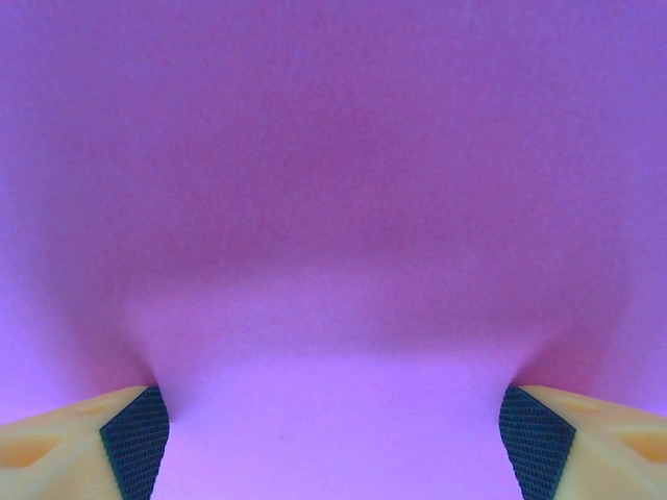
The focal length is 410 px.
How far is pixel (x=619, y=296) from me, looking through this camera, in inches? It's 3.0 in away.
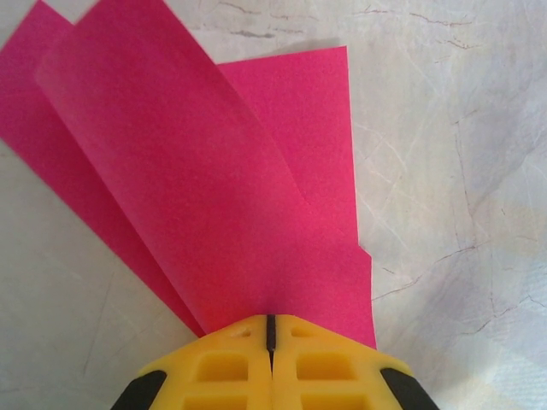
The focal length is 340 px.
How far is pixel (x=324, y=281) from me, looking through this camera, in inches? It's 3.8 in away.
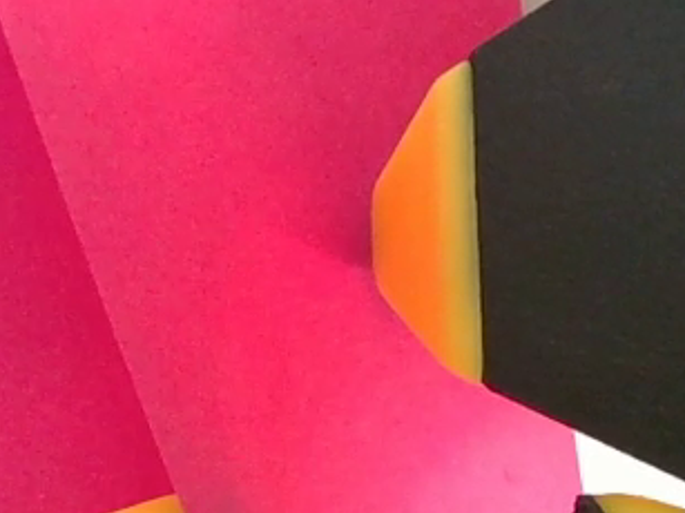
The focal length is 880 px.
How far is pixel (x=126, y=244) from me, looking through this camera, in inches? It's 4.6 in away.
